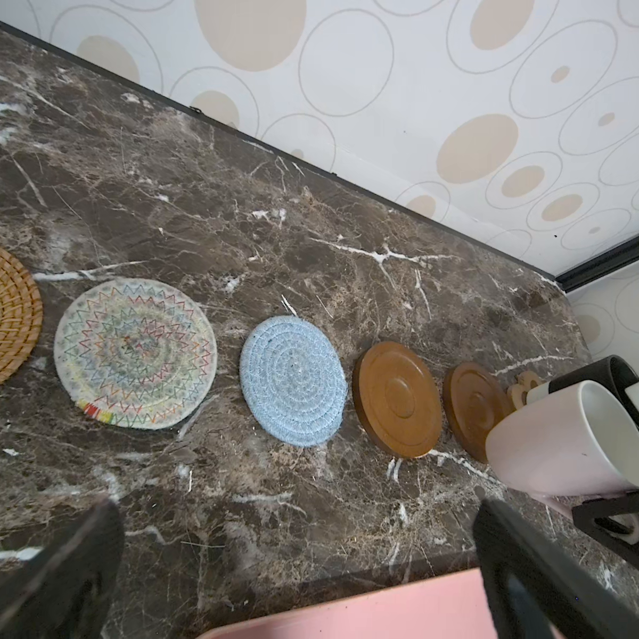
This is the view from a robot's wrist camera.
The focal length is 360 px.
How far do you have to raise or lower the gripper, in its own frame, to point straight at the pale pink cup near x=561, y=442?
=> down 0.125 m
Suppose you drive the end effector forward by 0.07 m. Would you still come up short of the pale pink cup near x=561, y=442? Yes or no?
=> yes
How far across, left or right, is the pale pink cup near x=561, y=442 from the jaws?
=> right 0.215 m
